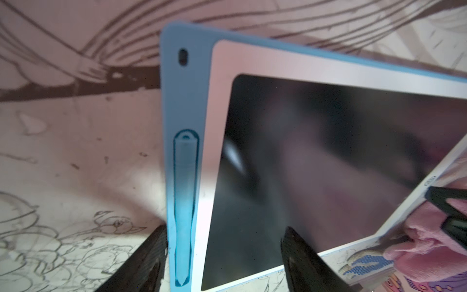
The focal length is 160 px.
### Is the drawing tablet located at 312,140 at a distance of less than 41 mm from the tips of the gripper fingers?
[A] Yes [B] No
[B]

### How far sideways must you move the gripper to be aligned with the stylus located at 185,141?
Left by 1.6 cm.

